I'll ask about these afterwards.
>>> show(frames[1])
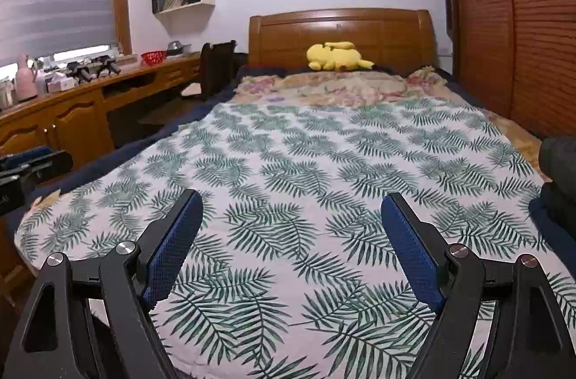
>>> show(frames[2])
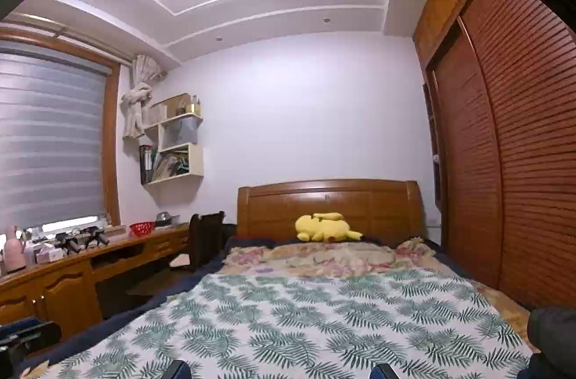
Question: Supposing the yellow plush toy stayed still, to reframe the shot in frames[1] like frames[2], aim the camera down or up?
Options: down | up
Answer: up

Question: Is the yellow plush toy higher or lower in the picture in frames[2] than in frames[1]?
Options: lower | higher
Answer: lower

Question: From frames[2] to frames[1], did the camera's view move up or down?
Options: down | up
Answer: down

